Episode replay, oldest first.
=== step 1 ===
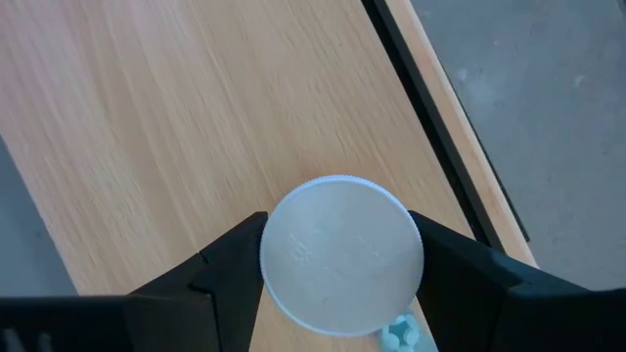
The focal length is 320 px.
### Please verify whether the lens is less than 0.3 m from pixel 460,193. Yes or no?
yes

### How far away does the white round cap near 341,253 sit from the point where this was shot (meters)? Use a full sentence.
From the viewpoint of this photo, the white round cap near 341,253 is 0.084 m away.

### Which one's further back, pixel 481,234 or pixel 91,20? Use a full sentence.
Between pixel 481,234 and pixel 91,20, the one lying at greater depth is pixel 481,234.

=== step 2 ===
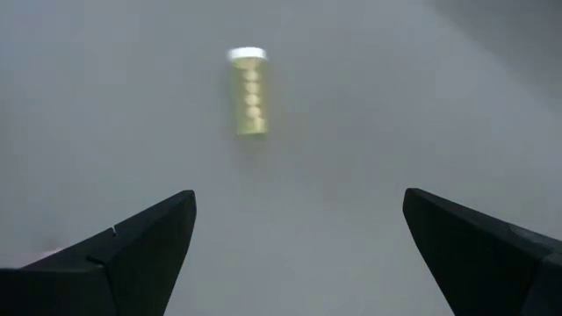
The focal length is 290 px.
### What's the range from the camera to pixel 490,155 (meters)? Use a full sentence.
The range from the camera to pixel 490,155 is 0.213 m.

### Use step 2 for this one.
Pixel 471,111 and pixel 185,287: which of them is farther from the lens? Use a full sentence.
Of the two, pixel 471,111 and pixel 185,287, the farther is pixel 185,287.

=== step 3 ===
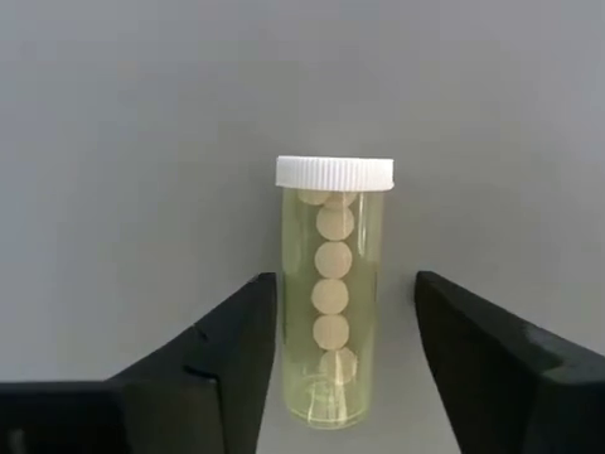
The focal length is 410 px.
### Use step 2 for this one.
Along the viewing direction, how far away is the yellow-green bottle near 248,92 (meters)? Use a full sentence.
From where the picture was taken, the yellow-green bottle near 248,92 is about 0.223 m away.

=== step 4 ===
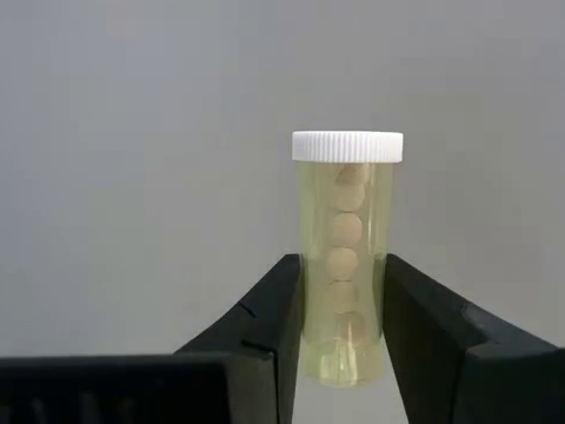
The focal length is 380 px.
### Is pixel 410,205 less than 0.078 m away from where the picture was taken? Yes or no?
no

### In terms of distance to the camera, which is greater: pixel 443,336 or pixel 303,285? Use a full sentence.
Between pixel 303,285 and pixel 443,336, the one that lies farther from the camera is pixel 303,285.

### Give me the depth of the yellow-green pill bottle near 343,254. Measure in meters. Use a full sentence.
The camera depth at the yellow-green pill bottle near 343,254 is 0.092 m.

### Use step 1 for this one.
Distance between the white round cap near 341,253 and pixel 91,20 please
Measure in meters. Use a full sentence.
As the crow flies, the white round cap near 341,253 to pixel 91,20 is 0.176 m.

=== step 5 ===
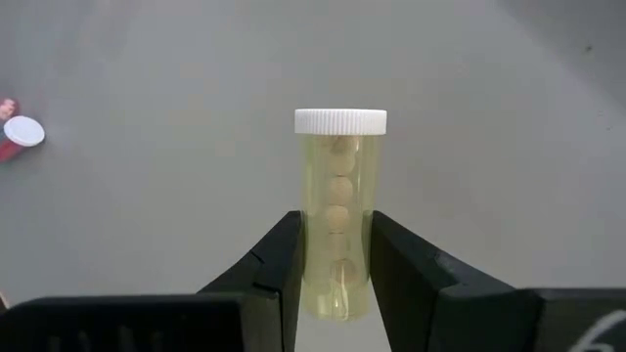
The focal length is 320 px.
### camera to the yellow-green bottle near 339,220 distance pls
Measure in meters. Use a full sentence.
The yellow-green bottle near 339,220 has a depth from the camera of 0.095 m.

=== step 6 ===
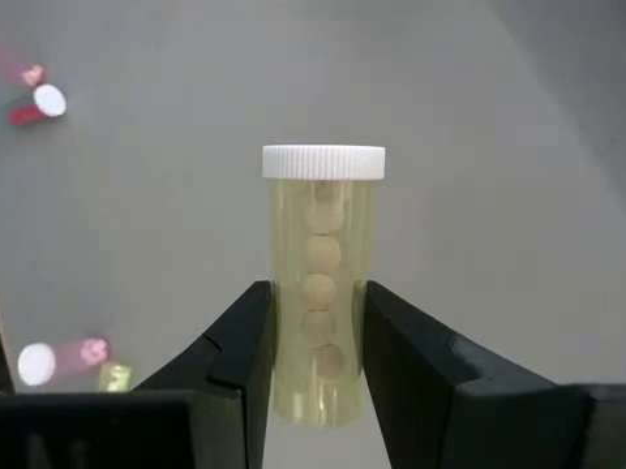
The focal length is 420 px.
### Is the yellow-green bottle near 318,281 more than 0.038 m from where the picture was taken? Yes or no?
yes

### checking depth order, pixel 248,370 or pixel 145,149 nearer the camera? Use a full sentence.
Between pixel 248,370 and pixel 145,149, the lens is nearest to pixel 248,370.

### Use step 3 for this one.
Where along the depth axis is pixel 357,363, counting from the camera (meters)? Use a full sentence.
The camera's distance to pixel 357,363 comes out to 0.099 m.

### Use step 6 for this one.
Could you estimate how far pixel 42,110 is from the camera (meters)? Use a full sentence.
Pixel 42,110 has a depth from the camera of 0.341 m.

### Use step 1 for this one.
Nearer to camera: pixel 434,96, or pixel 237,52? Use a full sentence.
Between pixel 434,96 and pixel 237,52, the one that comes first in depth is pixel 237,52.

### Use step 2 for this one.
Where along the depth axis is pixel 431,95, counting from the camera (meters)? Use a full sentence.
By my estimate, pixel 431,95 is 0.215 m from the camera.

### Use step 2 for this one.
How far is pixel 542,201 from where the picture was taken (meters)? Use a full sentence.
The camera is separated from pixel 542,201 by 0.212 m.

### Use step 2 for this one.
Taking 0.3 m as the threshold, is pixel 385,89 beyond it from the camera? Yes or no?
no

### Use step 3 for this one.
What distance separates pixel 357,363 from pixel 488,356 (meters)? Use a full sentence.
A string stretched from pixel 357,363 to pixel 488,356 would measure 0.035 m.

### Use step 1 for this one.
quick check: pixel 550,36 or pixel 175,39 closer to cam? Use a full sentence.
Between pixel 550,36 and pixel 175,39, the one more in the foreground is pixel 175,39.

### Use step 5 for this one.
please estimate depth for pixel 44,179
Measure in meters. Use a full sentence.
Relative to the camera, pixel 44,179 sits at a depth of 0.285 m.

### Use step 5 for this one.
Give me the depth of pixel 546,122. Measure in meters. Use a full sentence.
Pixel 546,122 has a depth from the camera of 0.174 m.

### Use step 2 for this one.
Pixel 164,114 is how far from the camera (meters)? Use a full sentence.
From the lens, pixel 164,114 is about 0.239 m away.

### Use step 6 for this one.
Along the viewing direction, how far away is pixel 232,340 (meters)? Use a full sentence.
In camera coordinates, pixel 232,340 has a depth of 0.072 m.

